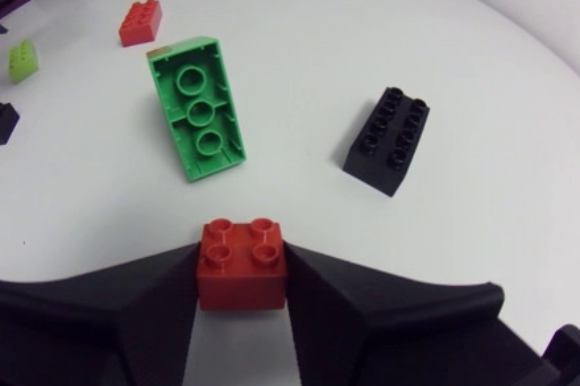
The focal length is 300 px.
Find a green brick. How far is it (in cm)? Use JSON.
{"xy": [186, 63], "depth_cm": 12.5}
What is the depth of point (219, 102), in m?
0.138
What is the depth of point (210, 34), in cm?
24.5
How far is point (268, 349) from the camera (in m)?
0.108
